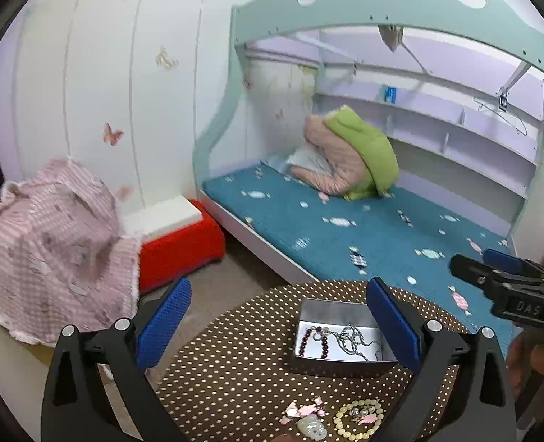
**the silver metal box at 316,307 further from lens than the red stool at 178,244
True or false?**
false

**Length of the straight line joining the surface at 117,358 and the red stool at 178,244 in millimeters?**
1159

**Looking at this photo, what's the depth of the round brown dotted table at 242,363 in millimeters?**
268

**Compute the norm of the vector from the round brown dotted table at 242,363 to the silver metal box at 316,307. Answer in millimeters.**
137

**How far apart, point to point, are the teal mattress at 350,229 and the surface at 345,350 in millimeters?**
823

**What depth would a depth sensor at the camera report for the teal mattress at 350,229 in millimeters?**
1042

